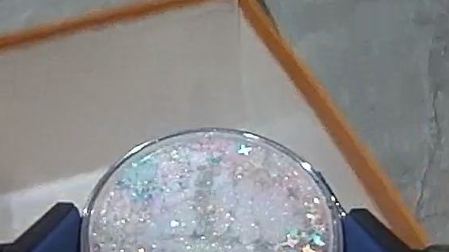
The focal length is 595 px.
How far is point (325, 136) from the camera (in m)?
0.25
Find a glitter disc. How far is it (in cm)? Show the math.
Pixel: (212, 248)
Opposite edges: (80, 247), (343, 247)
Apparent span = 343 - 80 = 263 px
True span: about 5.9 cm
Depth = focal length * true span / apparent span = 595 * 5.9 / 263 = 13.3 cm
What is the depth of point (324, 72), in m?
1.07
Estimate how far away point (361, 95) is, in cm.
101.5
